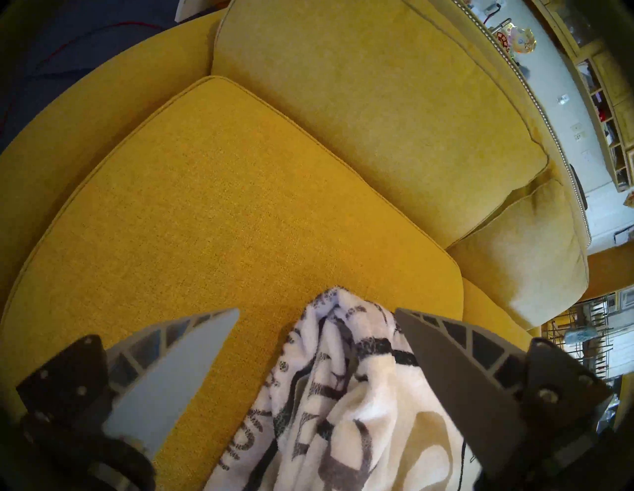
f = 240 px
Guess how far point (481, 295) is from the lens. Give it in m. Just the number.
0.529
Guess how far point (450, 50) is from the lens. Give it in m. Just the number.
0.306
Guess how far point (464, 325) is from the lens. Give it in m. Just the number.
0.079
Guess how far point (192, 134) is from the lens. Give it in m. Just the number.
0.248
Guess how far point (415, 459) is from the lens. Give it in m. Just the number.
0.187
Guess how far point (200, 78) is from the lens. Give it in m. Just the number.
0.363
